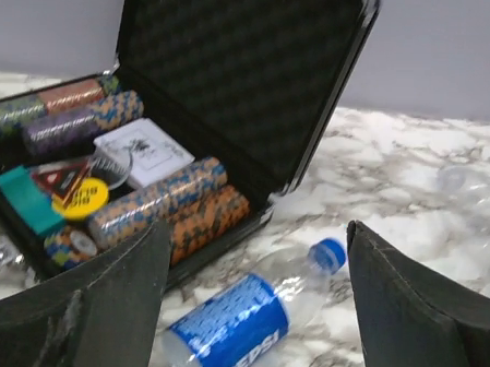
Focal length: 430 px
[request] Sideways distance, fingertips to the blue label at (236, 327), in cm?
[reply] 2.2 cm left, more or less.
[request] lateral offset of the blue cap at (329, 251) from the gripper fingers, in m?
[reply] Looks like 0.053 m right.
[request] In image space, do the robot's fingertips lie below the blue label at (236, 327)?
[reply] No.
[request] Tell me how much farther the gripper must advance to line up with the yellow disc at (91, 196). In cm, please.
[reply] Looks like 16.4 cm.
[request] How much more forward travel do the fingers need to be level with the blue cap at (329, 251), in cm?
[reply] Roughly 11.5 cm.
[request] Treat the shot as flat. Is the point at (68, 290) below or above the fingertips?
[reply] In the shot, the point at (68, 290) is below the fingertips.
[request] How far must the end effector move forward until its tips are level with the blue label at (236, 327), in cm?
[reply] Still 3.0 cm.
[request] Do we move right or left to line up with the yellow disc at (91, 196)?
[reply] For the yellow disc at (91, 196), it's left.
